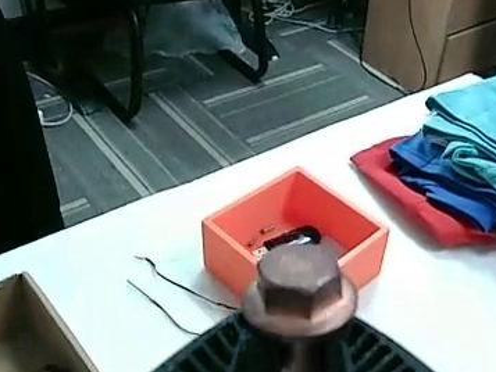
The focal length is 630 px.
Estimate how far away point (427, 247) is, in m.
0.526
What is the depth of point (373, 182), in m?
0.573
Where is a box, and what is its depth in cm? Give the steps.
Pixel: (291, 203)
Opposite edges: (204, 235), (381, 225)
Size in pixels = √((381 - 204)² + (235 - 225)²) = 177 px
True size ≈ 13.1 cm
Depth = focal length × true size / size in pixels = 630 × 13.1 / 177 = 46.6 cm
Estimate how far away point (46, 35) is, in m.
1.710
